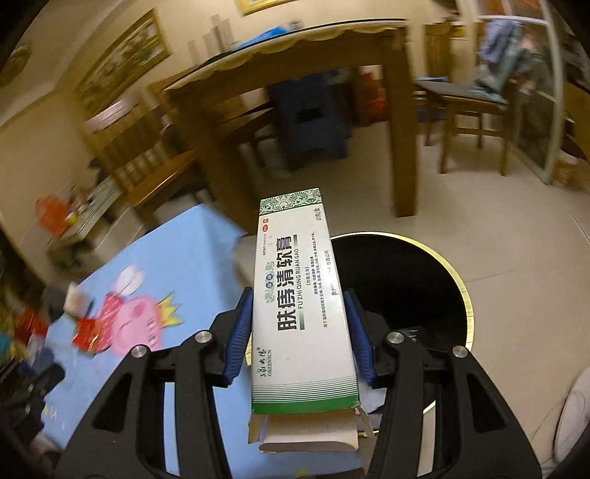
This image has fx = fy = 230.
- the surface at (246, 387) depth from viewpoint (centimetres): 16.6
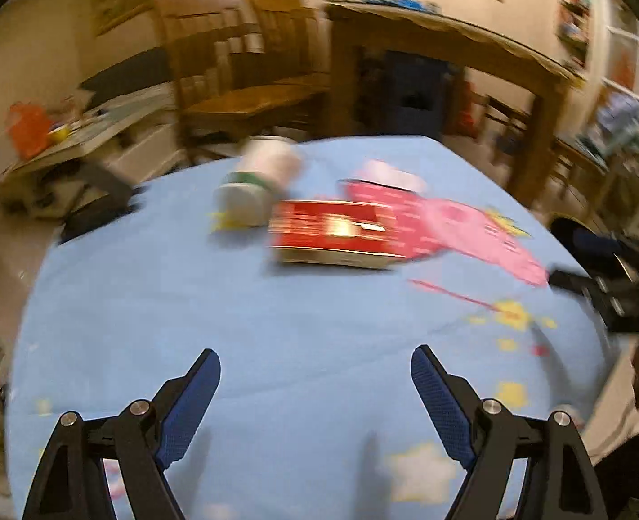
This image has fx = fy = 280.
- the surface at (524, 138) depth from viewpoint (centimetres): 74.2
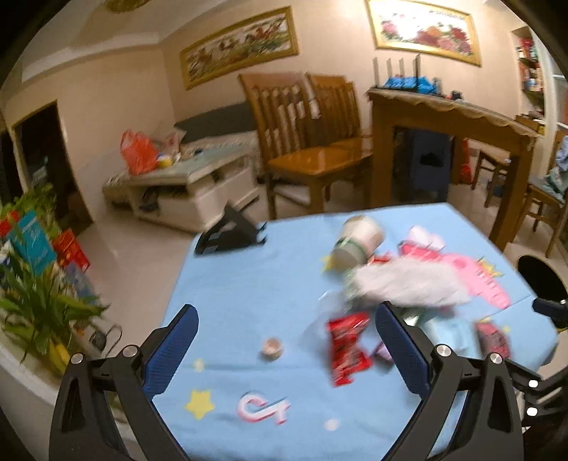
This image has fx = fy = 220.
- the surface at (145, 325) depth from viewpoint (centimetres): 83.3
